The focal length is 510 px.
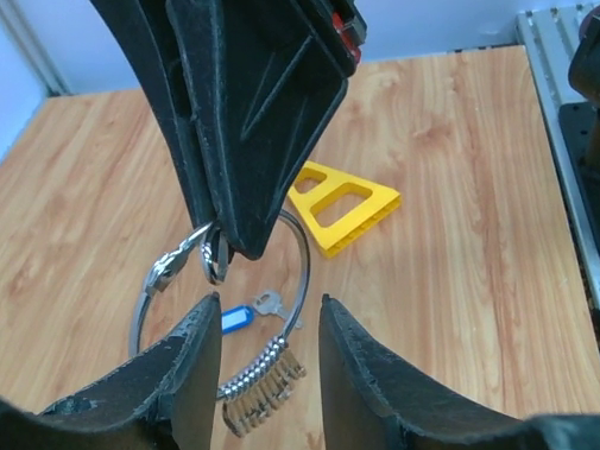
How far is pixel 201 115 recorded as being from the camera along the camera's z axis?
0.158 m

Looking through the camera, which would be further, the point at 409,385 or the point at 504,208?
the point at 504,208

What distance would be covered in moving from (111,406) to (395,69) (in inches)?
26.12

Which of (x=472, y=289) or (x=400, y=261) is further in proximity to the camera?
(x=400, y=261)

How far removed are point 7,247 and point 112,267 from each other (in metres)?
0.159

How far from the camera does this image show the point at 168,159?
2.111 feet

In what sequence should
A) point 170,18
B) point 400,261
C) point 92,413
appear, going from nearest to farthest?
point 92,413 < point 170,18 < point 400,261

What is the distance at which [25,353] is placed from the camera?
1.577ft

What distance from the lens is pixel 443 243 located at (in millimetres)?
474

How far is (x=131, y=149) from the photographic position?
2.209 ft

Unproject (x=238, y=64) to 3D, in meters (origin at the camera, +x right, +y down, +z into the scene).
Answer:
(-0.020, -0.051, 0.164)

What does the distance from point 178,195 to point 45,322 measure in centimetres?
19.8

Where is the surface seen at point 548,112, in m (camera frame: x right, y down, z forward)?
(0.264, -0.120, 0.563)

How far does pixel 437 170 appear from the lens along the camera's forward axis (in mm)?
539

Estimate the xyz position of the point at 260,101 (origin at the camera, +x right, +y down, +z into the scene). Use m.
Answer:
(-0.013, -0.041, 0.171)

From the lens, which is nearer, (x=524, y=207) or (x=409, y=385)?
(x=409, y=385)

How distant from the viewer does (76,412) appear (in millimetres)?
67

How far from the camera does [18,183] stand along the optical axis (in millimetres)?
675

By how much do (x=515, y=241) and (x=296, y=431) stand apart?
25.1cm

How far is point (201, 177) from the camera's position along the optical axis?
6.51 inches

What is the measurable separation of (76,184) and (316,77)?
0.544 meters

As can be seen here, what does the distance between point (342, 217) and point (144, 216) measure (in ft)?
0.764

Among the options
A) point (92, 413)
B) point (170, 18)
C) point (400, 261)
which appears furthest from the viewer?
point (400, 261)
